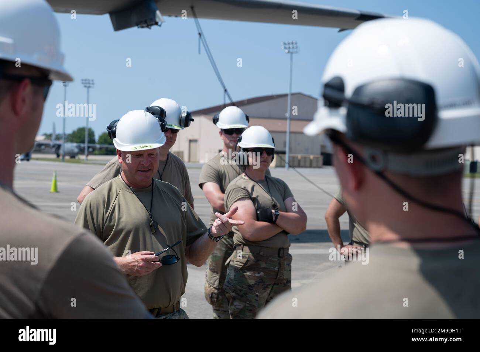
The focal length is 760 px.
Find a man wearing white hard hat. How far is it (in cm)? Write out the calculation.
Location: (215, 198)
Edges: (214, 317), (228, 107)
Size in the image = sqrt((228 - 214)**2 + (317 - 107)**2) = 210 px
True size ~ 128.1 cm
Depth = focal length * true size / size in the image = 760 * 128.1 / 210 = 463.6 cm
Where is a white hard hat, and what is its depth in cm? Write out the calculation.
Location: (138, 132)
Edges: (116, 134), (161, 130)
Size in the image = sqrt((161 - 116)**2 + (134 - 130)**2) = 45 px
True size ~ 20.8 cm
Depth = focal length * true size / size in the image = 760 * 20.8 / 45 = 351.3 cm
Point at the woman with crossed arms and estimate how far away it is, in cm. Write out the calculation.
Location: (259, 228)
Edges: (254, 317), (262, 127)
Size in the image = sqrt((262 - 254)**2 + (317 - 127)**2) = 190 px
True size ~ 102.6 cm
Depth = focal length * true size / size in the image = 760 * 102.6 / 190 = 410.4 cm
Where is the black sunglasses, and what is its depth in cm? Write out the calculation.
Location: (261, 150)
Edges: (246, 149), (274, 151)
Size in the image = sqrt((274 - 246)**2 + (151 - 149)**2) = 28 px
True size ~ 16.0 cm
Depth = focal length * true size / size in the image = 760 * 16.0 / 28 = 434.3 cm
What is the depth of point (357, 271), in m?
2.021
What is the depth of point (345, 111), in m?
2.057
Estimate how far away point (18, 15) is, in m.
2.182
